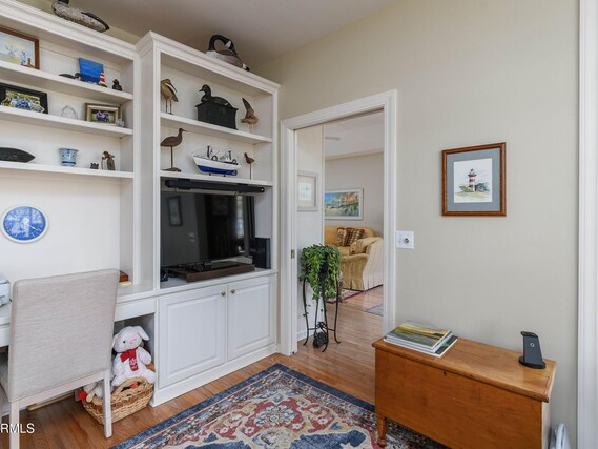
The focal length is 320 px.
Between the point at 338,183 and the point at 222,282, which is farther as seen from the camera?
the point at 338,183

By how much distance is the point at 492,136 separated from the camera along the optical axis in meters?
1.88

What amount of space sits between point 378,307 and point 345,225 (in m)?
2.96

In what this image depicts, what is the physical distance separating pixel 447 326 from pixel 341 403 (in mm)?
889

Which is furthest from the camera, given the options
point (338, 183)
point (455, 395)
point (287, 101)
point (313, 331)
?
point (338, 183)

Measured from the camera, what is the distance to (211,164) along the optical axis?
8.65ft

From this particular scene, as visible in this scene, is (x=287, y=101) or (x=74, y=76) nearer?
(x=74, y=76)

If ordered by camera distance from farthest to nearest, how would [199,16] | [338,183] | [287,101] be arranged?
[338,183]
[287,101]
[199,16]

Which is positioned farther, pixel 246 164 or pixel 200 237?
pixel 246 164

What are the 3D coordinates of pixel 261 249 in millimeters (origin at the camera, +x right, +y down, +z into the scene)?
(-359, 237, 3035)

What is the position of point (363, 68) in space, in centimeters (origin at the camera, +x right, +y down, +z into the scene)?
(48, -116, 244)

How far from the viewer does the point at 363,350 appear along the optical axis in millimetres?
3127

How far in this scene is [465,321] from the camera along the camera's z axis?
1.99 meters

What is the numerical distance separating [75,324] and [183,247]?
36.1 inches

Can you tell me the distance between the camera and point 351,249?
5.72 metres

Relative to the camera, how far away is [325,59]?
2.69 meters

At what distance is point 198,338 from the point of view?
2.42m

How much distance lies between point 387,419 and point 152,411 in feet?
4.94

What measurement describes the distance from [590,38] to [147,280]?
2.87m

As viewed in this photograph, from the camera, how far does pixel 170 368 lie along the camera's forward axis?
7.42 ft

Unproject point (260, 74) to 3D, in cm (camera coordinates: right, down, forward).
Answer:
(-39, -151, 324)

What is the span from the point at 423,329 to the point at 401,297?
0.31 metres

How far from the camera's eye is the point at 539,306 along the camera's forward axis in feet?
5.77
